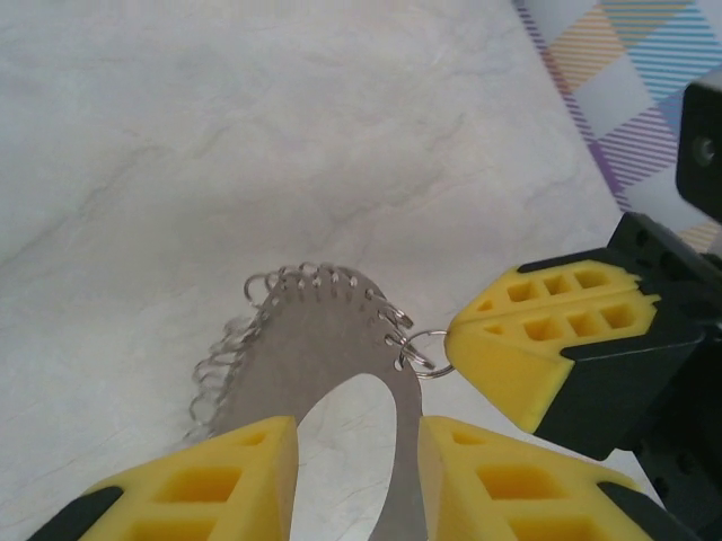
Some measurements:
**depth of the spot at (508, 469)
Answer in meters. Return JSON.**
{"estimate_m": 0.071}

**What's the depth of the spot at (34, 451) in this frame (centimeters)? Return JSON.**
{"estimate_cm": 21.3}

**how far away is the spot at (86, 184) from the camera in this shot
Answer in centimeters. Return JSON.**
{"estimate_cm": 26.7}

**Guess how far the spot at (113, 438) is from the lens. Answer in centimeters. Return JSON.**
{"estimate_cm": 23.0}

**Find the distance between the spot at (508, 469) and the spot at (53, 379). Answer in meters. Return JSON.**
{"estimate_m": 0.239}

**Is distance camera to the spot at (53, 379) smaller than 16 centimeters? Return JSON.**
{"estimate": false}

